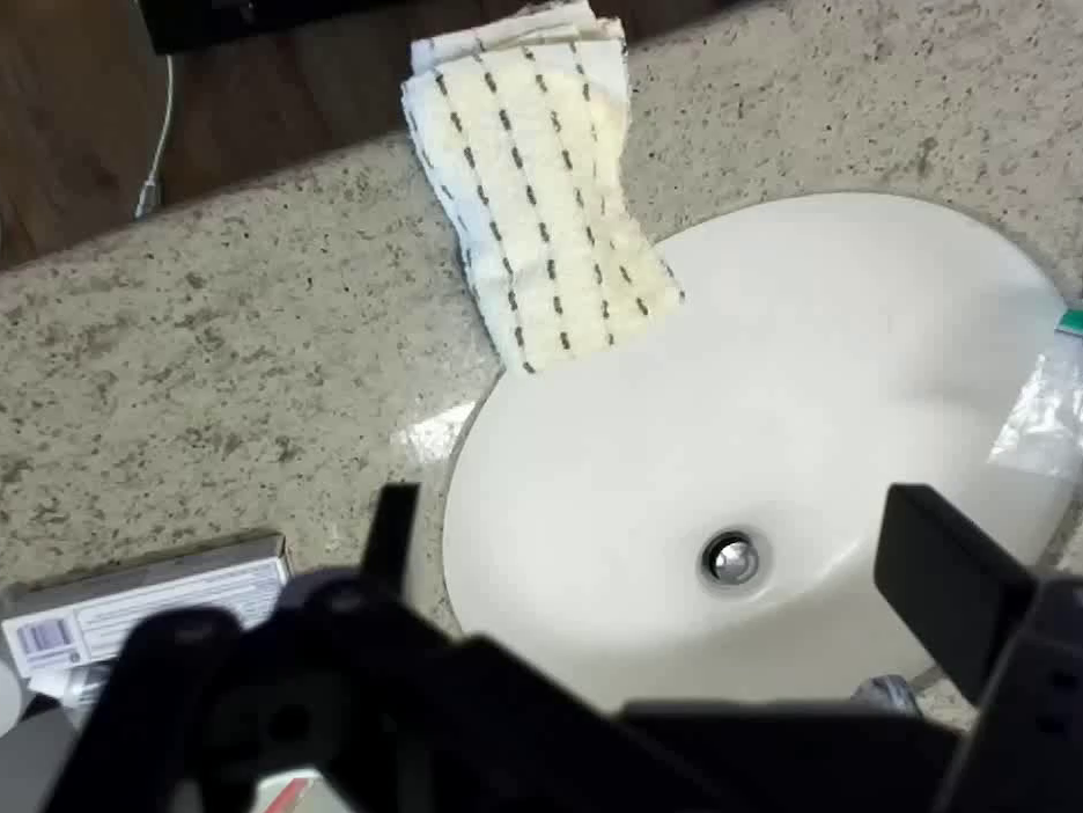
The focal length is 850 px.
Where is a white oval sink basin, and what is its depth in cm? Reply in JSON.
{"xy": [822, 386], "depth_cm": 50.0}
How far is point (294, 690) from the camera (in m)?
0.099
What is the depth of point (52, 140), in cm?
120.6
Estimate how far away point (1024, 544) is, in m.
0.553
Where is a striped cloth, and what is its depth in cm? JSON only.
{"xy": [518, 85], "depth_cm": 38.2}
